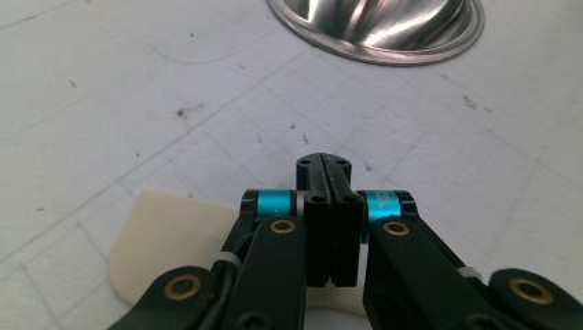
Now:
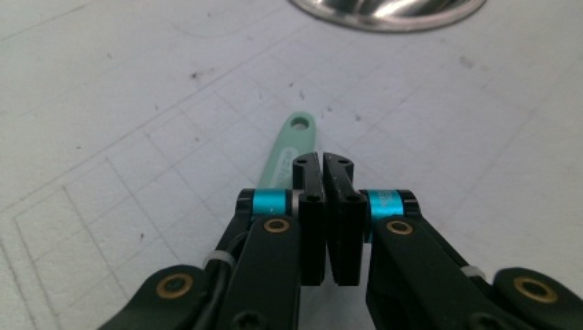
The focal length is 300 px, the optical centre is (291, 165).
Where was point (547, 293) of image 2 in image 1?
on the gripper
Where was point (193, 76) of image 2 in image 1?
[179, 113]
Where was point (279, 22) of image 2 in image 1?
[273, 48]
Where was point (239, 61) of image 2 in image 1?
[232, 95]
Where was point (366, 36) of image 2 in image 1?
[367, 69]
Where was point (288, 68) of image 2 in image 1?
[287, 105]
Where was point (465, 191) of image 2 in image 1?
[485, 254]
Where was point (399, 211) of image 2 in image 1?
on the gripper
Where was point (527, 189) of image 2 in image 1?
[543, 249]
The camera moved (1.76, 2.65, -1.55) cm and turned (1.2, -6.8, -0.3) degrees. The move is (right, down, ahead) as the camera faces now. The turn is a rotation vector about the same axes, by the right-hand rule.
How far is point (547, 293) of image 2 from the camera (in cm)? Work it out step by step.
In image 1: it moves with the camera, so can't triangulate
Depth: about 5.2 cm
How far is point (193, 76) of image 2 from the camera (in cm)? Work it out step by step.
In image 1: (179, 113)
Lens distortion: small
With the camera's turn undone = (179, 113) rotated by (-1.2, 6.8, 0.3) degrees = (219, 121)
Parallax in y = 121 - 76 = 45 px
Pixels from centre = 121 - 165 = -44 px
Depth = (focal length * move down - pixels from centre * move ahead) / parallax = (300 * 2.65 - (-44) * (-1.55)) / 45 = (795 - 68.2) / 45 = 726.8 / 45 = 16.2 cm
